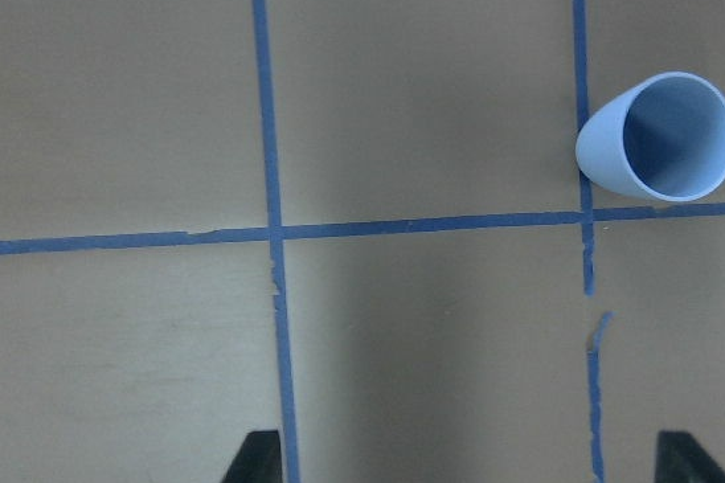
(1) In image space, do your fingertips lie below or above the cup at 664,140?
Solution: below
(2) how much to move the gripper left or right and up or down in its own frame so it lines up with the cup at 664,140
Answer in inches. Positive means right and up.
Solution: 6.7, 3.4
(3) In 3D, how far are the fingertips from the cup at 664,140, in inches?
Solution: 14.4
